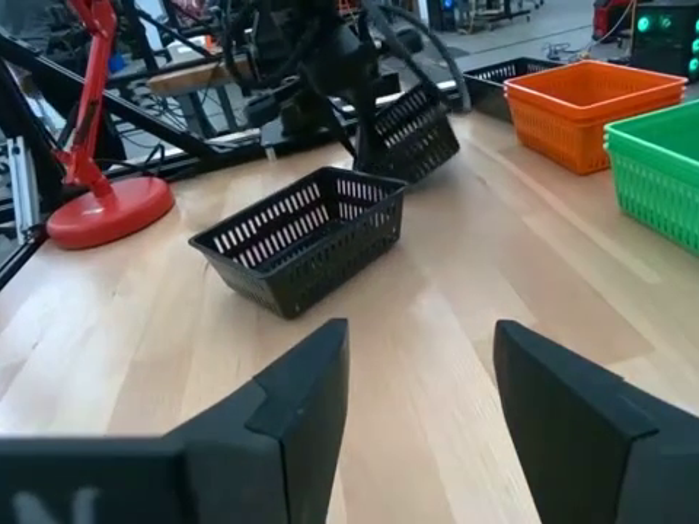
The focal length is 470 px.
(1) Check which of point (284, 347) and point (508, 153) is farther from the camera.
Solution: point (508, 153)
(2) Check which of point (364, 66) and point (511, 389) is farther from the camera.
Solution: point (364, 66)
(3) Check which of point (676, 411) and point (590, 195) is farther from the camera.
Solution: point (590, 195)
